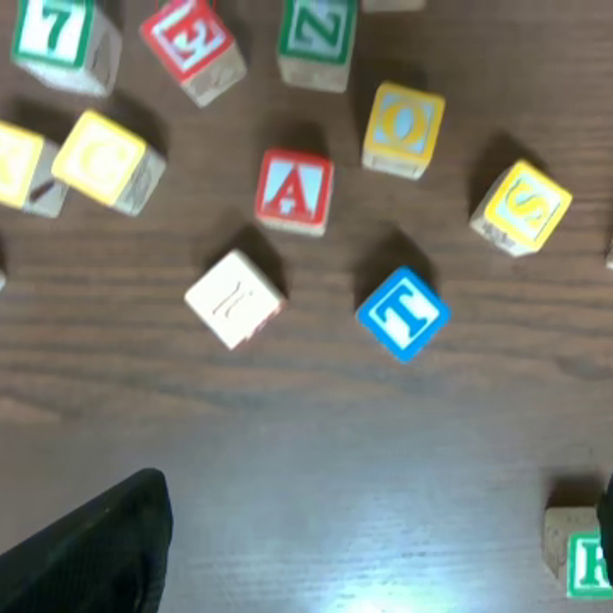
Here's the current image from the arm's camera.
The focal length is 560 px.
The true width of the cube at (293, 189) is 1.2 inches.
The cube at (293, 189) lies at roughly 9.2 inches from the camera.
